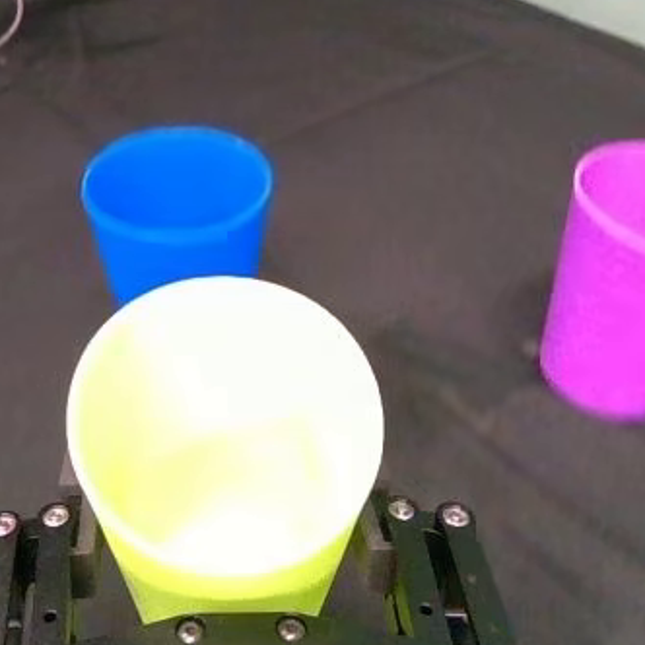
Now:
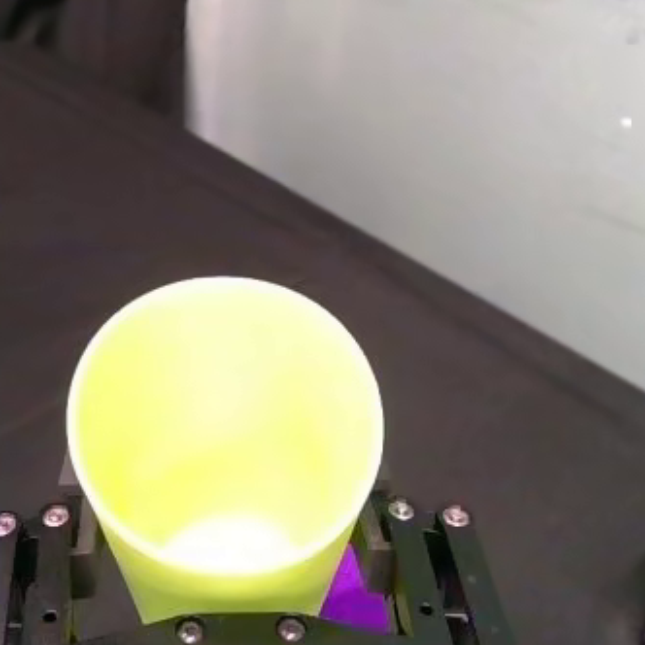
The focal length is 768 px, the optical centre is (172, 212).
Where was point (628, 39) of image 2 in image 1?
out of view
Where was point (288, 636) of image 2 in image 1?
on the gripper
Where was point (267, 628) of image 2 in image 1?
on the gripper
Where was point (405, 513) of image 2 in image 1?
on the gripper
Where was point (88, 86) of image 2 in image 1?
out of view
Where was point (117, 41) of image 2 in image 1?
out of view
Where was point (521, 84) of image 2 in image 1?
out of view
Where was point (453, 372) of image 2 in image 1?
out of view
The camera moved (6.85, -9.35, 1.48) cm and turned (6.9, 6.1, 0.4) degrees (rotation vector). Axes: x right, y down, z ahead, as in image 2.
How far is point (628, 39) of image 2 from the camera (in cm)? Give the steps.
Same point in image 1: out of view, so can't triangulate
Depth by eye ≈ 62.7 cm
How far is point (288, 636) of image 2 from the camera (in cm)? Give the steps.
Same point in image 1: it moves with the camera, so can't triangulate
Depth by eye ≈ 11.9 cm
